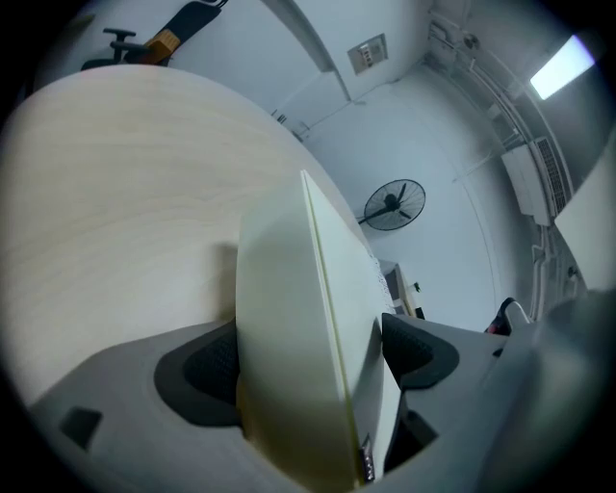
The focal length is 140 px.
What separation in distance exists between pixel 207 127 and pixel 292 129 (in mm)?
2157

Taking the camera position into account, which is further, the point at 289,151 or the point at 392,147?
the point at 392,147

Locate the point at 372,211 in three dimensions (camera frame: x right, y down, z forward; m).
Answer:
(0.757, -0.424, 1.665)

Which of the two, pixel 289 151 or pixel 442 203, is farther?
pixel 442 203

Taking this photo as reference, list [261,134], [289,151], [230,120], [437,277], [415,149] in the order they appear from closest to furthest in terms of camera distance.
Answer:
1. [230,120]
2. [261,134]
3. [289,151]
4. [415,149]
5. [437,277]

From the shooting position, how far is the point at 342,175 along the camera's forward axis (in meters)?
2.002

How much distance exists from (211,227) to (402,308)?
61.36 inches

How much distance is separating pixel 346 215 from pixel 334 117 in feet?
7.066

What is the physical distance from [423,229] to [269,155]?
7.195 feet

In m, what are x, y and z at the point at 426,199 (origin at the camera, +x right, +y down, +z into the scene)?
(1.558, -0.623, 1.600)

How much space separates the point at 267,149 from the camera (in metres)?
0.305

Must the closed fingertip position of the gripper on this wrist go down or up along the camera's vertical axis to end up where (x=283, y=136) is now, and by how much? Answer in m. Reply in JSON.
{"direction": "up", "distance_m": 0.452}

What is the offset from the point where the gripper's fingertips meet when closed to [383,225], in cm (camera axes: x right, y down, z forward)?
(94.6, -32.1, 167.1)

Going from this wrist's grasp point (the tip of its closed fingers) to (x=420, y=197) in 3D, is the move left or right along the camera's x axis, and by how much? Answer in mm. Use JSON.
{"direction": "right", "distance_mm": 1244}

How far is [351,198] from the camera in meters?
2.044

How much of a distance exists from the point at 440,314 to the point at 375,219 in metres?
1.991

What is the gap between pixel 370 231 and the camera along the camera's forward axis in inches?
81.70

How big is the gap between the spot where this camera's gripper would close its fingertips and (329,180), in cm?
67.3

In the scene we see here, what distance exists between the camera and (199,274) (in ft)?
0.325

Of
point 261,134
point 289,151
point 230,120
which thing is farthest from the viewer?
point 289,151

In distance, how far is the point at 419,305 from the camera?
6.469ft

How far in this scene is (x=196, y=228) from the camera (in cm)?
11.2

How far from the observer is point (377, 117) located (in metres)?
1.528

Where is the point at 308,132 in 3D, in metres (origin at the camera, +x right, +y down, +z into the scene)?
(-0.034, -1.743, 1.893)

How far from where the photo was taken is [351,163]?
188.9 cm

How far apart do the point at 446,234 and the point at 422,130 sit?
4.781 feet

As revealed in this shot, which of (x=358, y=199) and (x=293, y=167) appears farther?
(x=358, y=199)
